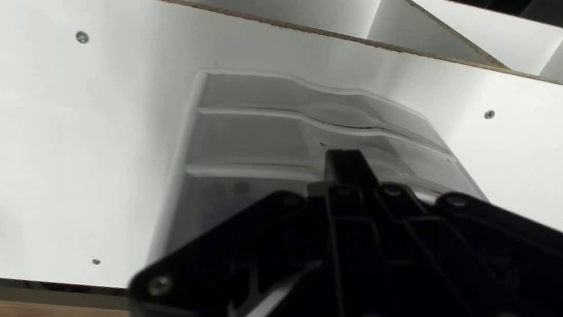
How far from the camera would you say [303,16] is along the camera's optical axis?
53.5 cm

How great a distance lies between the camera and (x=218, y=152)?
0.178m

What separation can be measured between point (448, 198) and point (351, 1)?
18.39 inches

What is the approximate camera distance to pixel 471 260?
0.088 meters

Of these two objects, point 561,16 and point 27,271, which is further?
point 561,16

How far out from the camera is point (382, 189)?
0.130 m

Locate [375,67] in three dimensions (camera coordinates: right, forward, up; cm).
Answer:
(6.5, 26.1, 6.2)

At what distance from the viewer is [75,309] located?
0.552 meters

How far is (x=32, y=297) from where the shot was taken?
1.789 feet

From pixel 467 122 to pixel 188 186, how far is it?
0.229 meters

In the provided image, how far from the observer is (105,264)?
14.57 inches

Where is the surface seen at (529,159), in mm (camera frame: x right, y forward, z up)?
(204, 317, -1)

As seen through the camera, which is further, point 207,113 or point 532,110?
point 532,110

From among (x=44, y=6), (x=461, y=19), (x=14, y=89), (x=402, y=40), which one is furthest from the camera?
(x=461, y=19)

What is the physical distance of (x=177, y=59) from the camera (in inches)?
9.94

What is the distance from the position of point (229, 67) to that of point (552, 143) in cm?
26.3

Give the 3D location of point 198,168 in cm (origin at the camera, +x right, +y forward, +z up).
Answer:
(-3.6, 16.5, -0.4)

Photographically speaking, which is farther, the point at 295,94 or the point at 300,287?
the point at 295,94

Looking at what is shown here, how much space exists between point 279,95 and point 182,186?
104mm

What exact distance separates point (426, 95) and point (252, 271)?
21.5 centimetres

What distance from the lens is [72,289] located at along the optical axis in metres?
0.574

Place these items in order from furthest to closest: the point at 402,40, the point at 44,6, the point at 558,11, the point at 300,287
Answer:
1. the point at 558,11
2. the point at 402,40
3. the point at 44,6
4. the point at 300,287

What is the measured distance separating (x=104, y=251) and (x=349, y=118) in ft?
0.894
